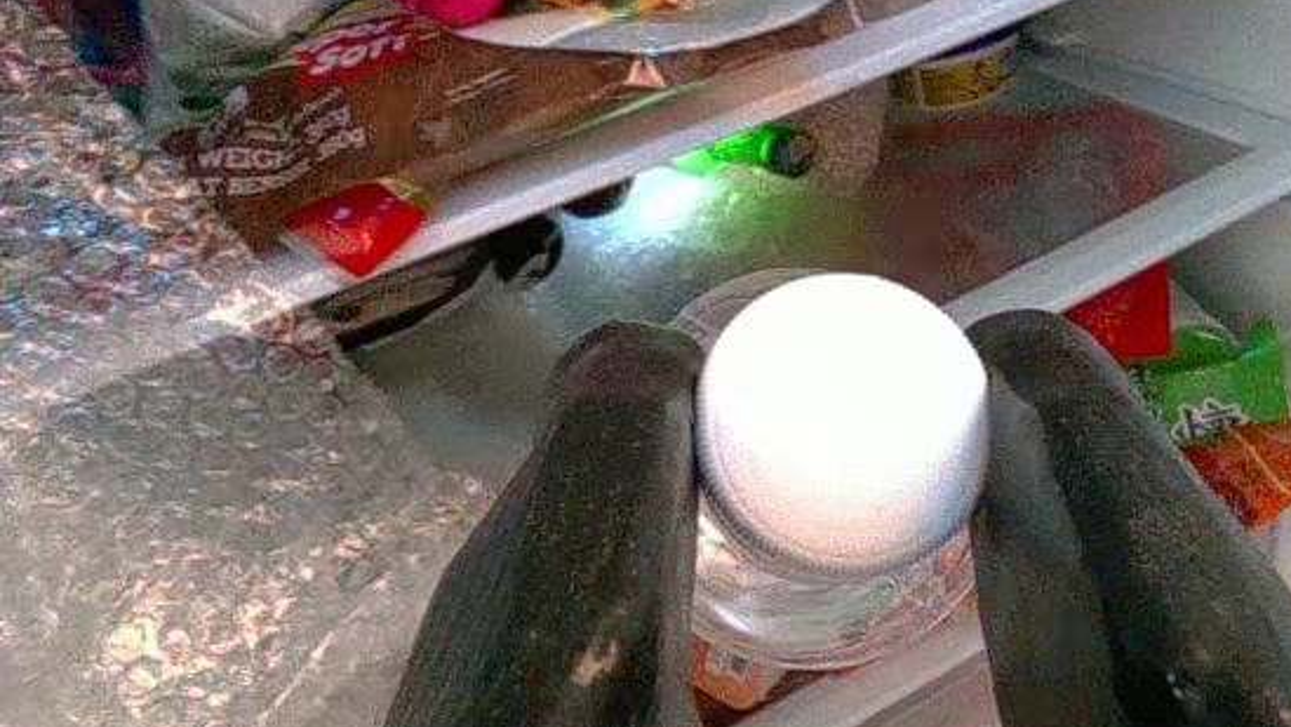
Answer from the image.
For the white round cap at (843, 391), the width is 0.026m.
